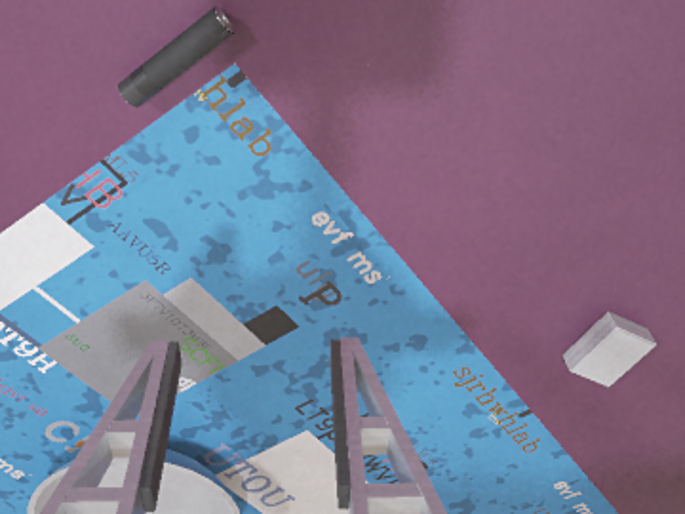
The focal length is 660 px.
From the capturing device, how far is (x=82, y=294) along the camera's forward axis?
0.28 m

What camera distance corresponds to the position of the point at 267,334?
303mm

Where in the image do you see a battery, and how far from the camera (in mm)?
[176,58], 207 mm

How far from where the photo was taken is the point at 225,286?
28.4 centimetres

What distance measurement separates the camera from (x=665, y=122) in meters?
0.25

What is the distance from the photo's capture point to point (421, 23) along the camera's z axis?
0.22m

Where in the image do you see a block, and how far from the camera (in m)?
[609, 349], 0.304 m

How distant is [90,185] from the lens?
248 mm

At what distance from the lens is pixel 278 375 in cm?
32.1

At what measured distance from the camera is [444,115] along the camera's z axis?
23.9 centimetres
